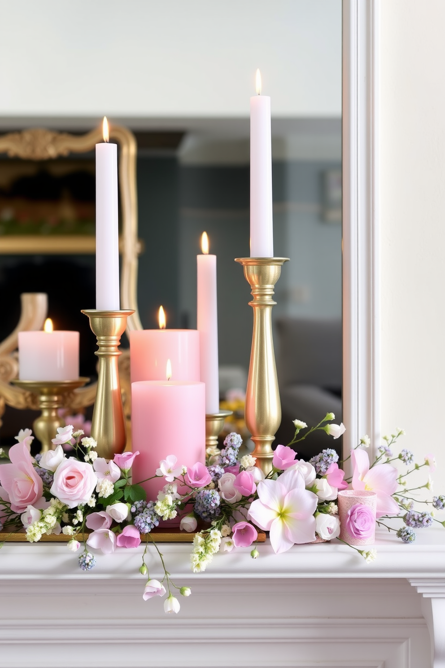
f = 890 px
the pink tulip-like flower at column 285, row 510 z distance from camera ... 36.0 inches.
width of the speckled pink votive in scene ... 1.5 inches.
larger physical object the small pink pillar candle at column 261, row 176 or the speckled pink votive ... The small pink pillar candle.
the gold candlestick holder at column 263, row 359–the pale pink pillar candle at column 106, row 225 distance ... 8.8 inches.
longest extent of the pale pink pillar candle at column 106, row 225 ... 8.2 inches.
